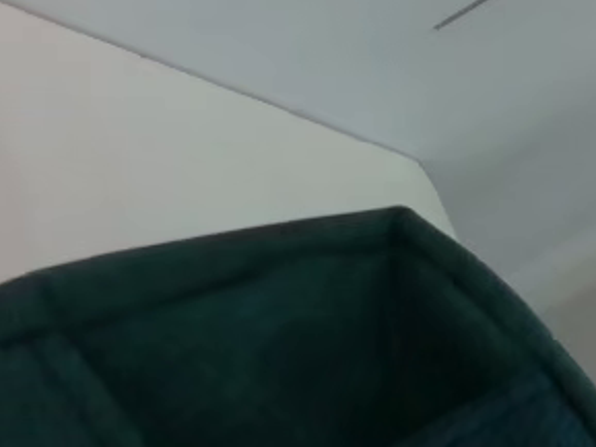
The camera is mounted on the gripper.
Query: What's the distance to the point at [555, 147] from the camera position? Roughly is fine.
Result: Somewhere near 40 in.
Query: What depth does the camera see the point at [172, 3] at? Roughly is fine.
Result: Roughly 23 in.
Query: distance camera the point at [452, 126]
Roughly is fine.
Result: 35 in.
Query: Which is closer: the point at [316, 165], the point at [580, 250]?
Result: The point at [316, 165] is the nearer one.
Query: how far away is the point at [281, 190] from the camera in this shot
Roughly is fine.
Result: 28 in from the camera.
Query: what depth is the point at [238, 223] at
Roughly is fine.
Result: Depth: 25 in.
